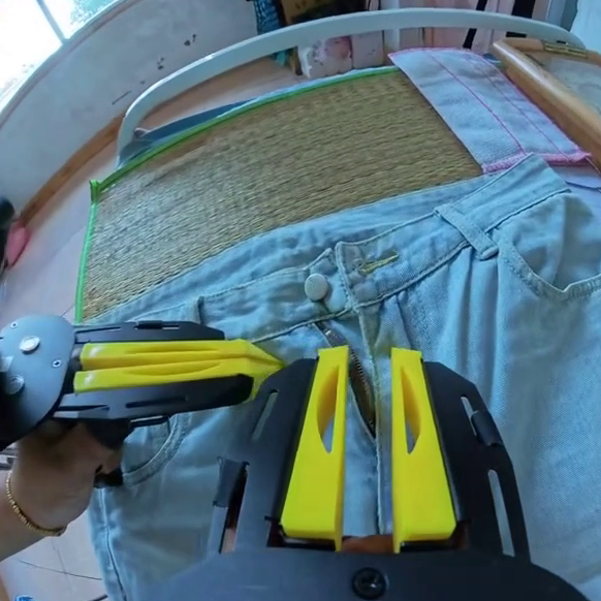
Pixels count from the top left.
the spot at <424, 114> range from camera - 306 millimetres
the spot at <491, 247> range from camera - 193 millimetres
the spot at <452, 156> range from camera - 263 millimetres
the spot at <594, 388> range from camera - 131 millimetres
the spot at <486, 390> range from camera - 158 millimetres
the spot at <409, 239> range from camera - 225 millimetres
